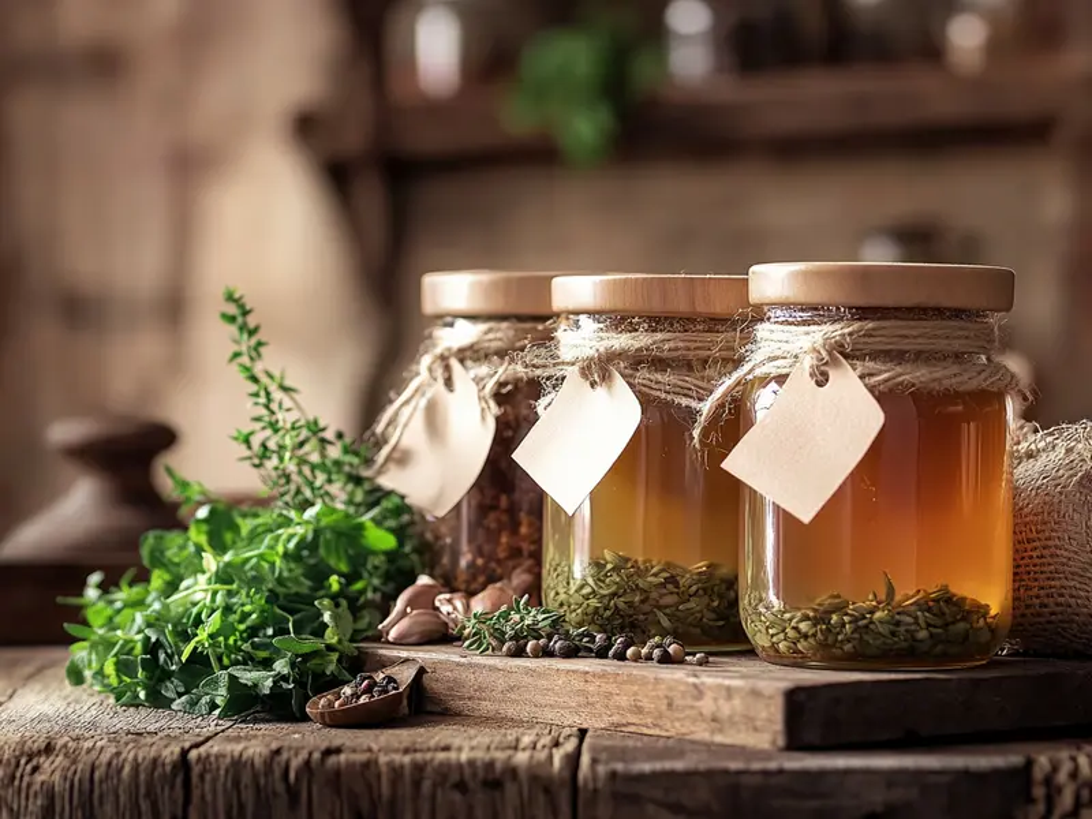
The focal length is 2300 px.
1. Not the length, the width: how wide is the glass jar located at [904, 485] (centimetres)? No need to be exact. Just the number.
9
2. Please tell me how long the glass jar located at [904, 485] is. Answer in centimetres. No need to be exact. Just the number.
14
